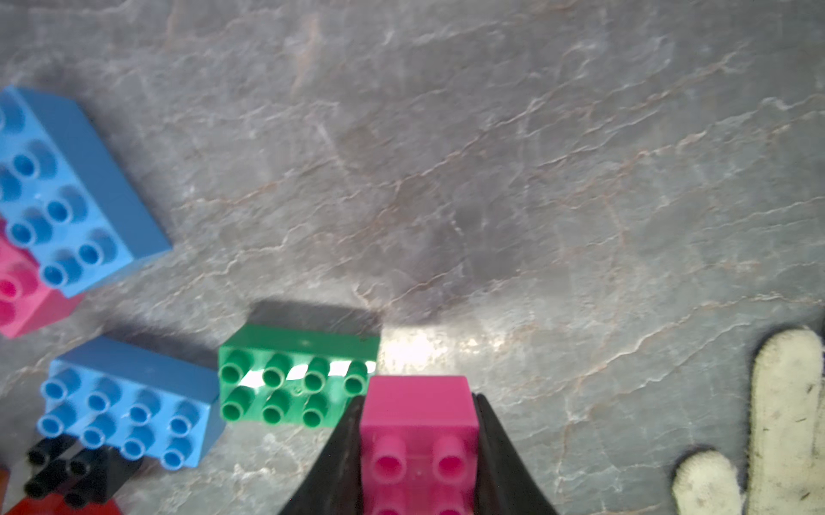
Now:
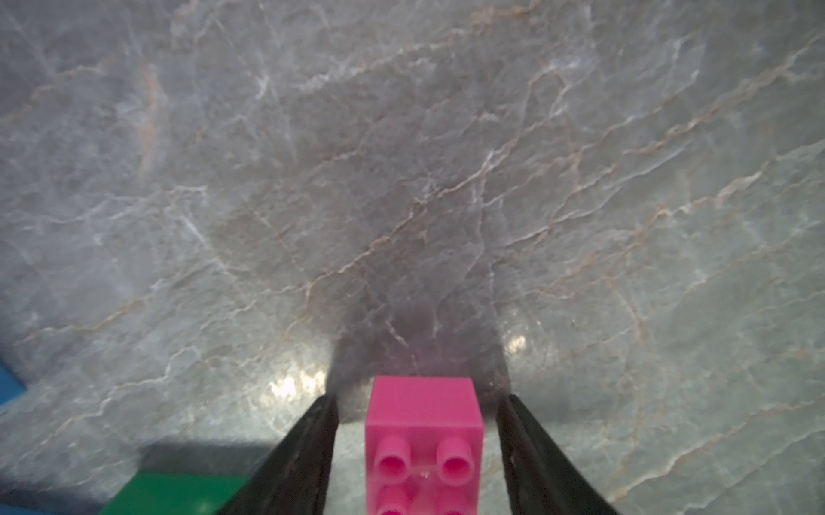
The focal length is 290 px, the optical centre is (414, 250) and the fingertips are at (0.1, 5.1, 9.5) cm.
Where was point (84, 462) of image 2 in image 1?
[205, 313]
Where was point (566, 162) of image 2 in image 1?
[582, 111]
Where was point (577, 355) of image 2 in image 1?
[580, 252]
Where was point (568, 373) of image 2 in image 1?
[572, 266]
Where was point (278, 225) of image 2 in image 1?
[384, 136]
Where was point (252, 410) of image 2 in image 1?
[342, 278]
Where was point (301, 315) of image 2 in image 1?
[390, 205]
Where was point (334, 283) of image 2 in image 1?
[417, 183]
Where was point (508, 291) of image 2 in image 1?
[537, 200]
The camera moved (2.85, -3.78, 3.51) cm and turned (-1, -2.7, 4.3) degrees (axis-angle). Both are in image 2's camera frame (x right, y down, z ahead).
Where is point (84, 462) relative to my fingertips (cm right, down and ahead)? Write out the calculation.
Same point in image 1: (205, 313)
Lens distortion: small
With the camera's turn undone = (205, 313) rotated by (1, 2.7, -4.3) degrees = (231, 320)
Disparity in x = 231 - 84 = 147 px
Pixels from centre = 231 - 414 = -183 px
Depth = (focal length * move right - pixels from centre * move ahead) / disparity = (290 * 2.85 - (-183) * 3.51) / 147 = (826.5 - (-642.33)) / 147 = 1468.83 / 147 = 10.0 cm
Right of the camera: about -11.4 cm
Down from the camera: about 6.9 cm
From the fingertips = (right, down, depth) - fingertips = (-11.4, 6.9, 10.0) - (0.1, 5.1, 9.5) = (-11.5, 1.8, 0.5) cm
Would closing now pinch that exact spot? no
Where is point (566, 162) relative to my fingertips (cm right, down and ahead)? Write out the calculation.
Same point in image 1: (582, 111)
Lens distortion: small, but non-square pixels can throw off triangulation
Depth: about 7.9 cm
Right of the camera: about 4.1 cm
Down from the camera: about -2.2 cm
From the fingertips = (right, down, depth) - fingertips = (4.1, -2.2, 7.9) - (0.1, 5.1, 9.5) = (4.0, -7.3, -1.6) cm
Would closing now pinch that exact spot? no
